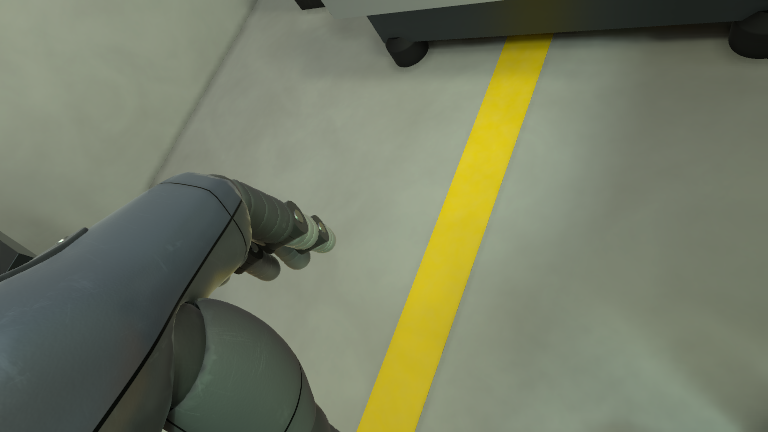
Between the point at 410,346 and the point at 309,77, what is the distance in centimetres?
143.1

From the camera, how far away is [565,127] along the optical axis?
1.358 meters

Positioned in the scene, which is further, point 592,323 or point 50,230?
point 50,230

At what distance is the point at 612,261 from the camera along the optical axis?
1132mm

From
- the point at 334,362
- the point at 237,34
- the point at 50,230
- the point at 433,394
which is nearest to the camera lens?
the point at 433,394

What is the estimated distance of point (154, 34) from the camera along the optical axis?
2.292m

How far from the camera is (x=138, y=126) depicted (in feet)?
7.576

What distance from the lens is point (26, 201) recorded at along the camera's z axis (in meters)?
1.979

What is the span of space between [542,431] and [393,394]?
413 mm

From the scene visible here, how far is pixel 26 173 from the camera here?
6.432 ft

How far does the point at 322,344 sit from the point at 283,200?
2.201ft

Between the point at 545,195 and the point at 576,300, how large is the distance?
1.072 feet

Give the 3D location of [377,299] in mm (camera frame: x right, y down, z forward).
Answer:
(-21, 274, 1419)

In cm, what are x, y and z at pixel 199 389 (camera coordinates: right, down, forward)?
(-3.7, 3.5, 8.7)

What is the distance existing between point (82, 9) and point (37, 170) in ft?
2.557

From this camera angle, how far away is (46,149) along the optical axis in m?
2.004

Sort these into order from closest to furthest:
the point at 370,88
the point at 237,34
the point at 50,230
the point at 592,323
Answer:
the point at 592,323
the point at 370,88
the point at 50,230
the point at 237,34

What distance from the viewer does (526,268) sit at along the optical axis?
1.230 metres

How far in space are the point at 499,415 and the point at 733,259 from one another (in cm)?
67.0

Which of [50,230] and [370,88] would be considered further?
[50,230]

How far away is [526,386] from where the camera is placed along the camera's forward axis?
3.623ft

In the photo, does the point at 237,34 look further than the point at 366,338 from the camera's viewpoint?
Yes

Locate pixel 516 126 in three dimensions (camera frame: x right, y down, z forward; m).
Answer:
(0.442, -0.298, 1.440)
